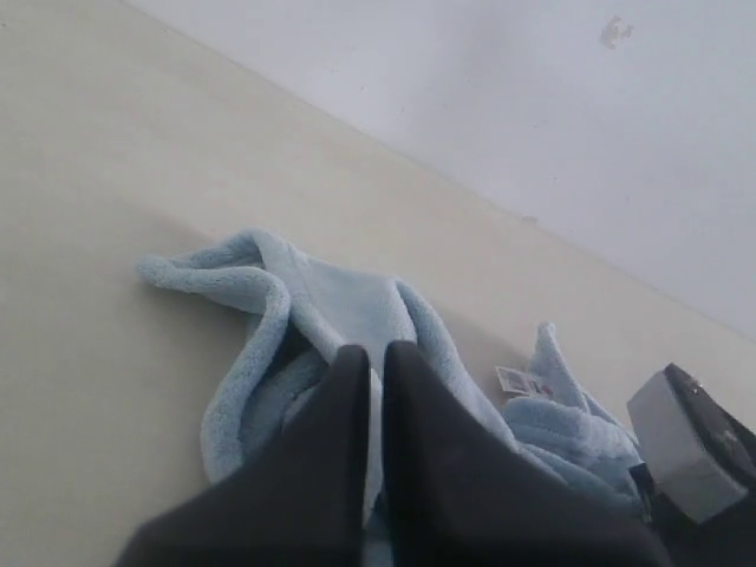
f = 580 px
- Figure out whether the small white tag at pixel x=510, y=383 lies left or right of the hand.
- right
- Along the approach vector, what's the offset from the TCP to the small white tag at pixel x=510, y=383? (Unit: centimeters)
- 29 centimeters
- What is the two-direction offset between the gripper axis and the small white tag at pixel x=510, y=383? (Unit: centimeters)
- right by 10 centimeters; down by 18 centimeters
